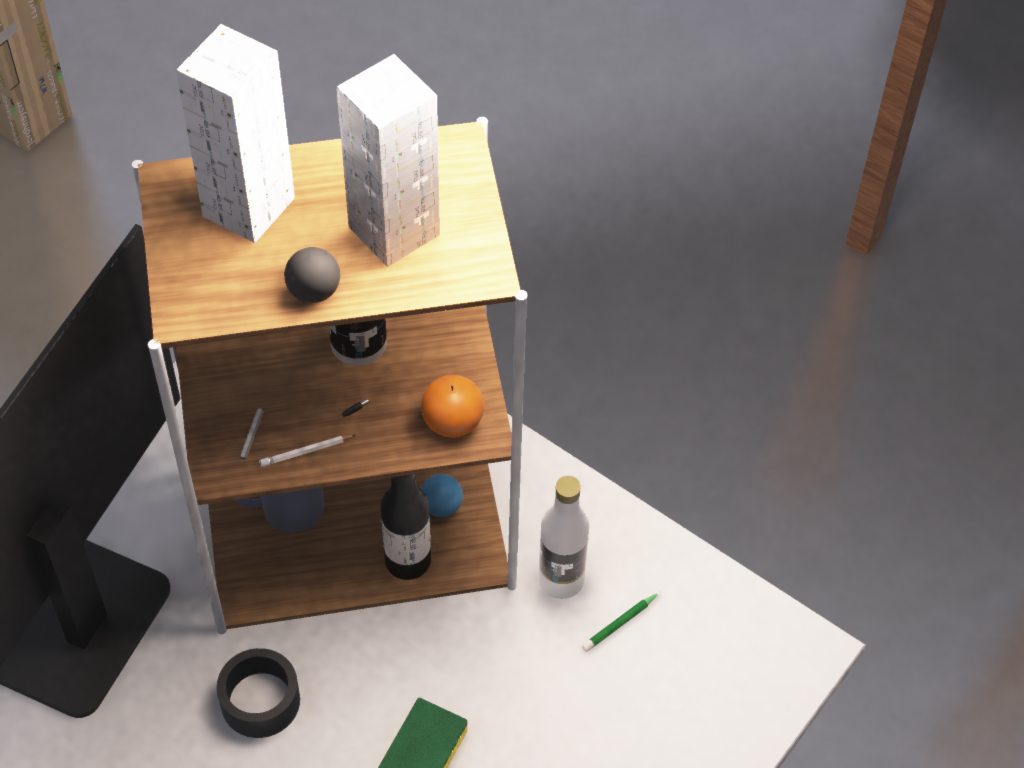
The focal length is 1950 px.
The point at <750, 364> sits 3.72 metres from the camera.
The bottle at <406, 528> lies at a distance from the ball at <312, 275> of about 0.54 metres.
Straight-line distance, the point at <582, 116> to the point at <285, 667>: 1.94 metres.
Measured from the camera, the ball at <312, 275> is 1.95 metres away.
